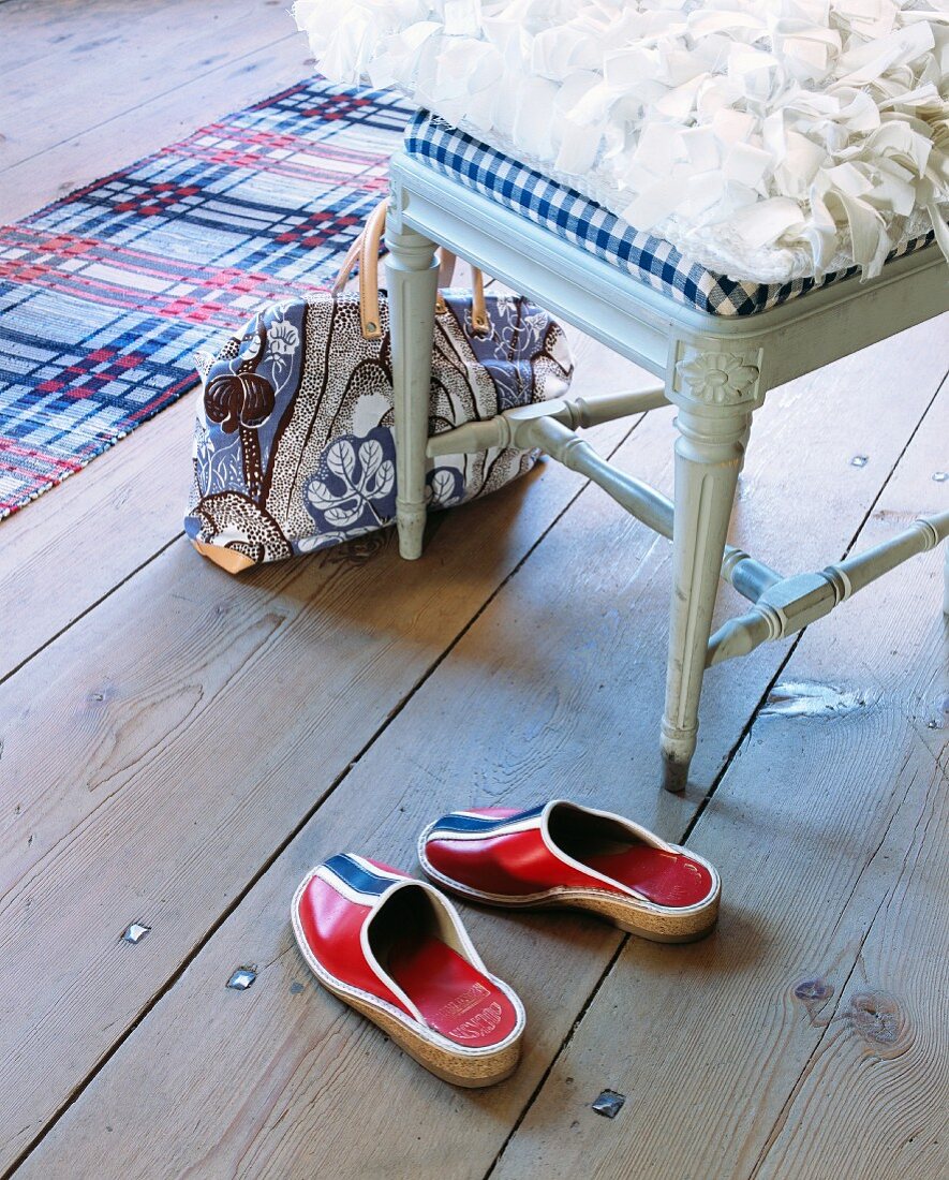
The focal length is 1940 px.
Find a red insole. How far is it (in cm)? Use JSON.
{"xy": [450, 992], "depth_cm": 161.4}
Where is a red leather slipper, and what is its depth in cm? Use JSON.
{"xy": [574, 868], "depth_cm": 168.2}
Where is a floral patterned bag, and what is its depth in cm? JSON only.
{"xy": [341, 414], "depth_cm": 206.0}
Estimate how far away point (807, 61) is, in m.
1.470
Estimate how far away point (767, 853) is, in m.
1.781
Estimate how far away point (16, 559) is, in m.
2.134
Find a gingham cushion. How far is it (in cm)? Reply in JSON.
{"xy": [601, 224], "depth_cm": 161.5}
